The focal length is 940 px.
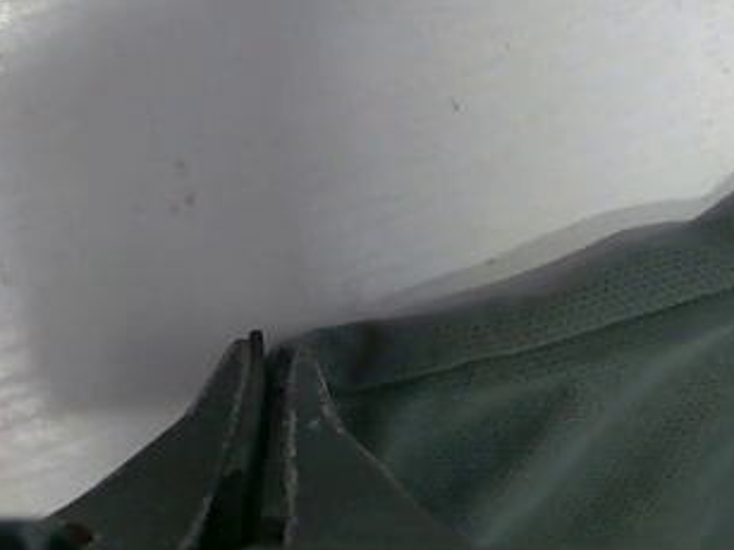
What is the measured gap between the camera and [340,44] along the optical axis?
141mm

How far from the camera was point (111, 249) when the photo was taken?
5.70 inches

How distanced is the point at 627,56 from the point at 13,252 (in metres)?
0.103

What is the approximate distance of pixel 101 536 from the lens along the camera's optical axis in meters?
0.074

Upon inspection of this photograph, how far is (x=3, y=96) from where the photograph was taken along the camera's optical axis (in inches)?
5.20

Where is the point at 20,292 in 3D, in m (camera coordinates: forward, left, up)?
(0.144, 0.054, -0.003)

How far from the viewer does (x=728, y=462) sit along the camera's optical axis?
18.4cm

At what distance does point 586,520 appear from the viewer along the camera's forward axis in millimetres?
180

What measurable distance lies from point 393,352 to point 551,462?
3.8cm

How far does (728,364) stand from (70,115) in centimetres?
12.3

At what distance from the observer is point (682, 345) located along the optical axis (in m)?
0.171

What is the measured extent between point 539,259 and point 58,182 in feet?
0.265

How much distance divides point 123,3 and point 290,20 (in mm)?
24

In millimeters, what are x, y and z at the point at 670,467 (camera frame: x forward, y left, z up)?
(180, -57, -36)

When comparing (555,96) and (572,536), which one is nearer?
(555,96)

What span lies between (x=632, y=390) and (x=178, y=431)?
0.096 m

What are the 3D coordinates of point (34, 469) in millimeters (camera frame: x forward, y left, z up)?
(156, 56, -33)

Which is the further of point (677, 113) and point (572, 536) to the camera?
point (572, 536)

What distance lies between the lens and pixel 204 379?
6.18 inches

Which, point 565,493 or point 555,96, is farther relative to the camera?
point 565,493

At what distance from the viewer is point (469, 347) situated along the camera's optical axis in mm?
164
